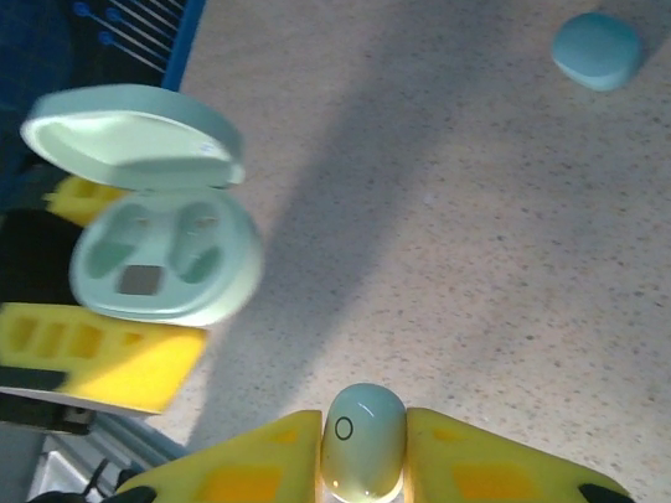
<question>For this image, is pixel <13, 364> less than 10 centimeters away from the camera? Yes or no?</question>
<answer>no</answer>
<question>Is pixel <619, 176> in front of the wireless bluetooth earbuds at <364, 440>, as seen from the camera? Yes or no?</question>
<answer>no</answer>
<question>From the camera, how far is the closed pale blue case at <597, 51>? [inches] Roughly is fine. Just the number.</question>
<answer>12</answer>
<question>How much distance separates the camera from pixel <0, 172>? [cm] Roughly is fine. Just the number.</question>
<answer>63</answer>
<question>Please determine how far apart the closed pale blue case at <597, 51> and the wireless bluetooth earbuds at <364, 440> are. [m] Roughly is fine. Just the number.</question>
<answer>0.33</answer>
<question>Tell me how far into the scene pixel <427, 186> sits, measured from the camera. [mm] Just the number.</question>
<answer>400</answer>
